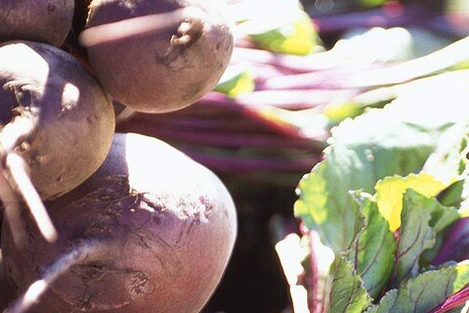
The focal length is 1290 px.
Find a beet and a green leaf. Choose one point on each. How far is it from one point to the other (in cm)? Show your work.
Beet: at (132, 244), depth ≈ 43.1 cm
Green leaf: at (383, 153), depth ≈ 51.5 cm
Difference in the image plane ≈ 9.7 cm
Depth difference = 51.5 − 43.1 = 8.4 cm
Straight-line distance = √(difference in the image plane² + depth difference²) = √(9.7² + 8.4²) = 12.8 cm
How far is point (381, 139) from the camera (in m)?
0.516
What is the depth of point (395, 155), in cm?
51.4
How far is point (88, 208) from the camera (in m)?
0.432
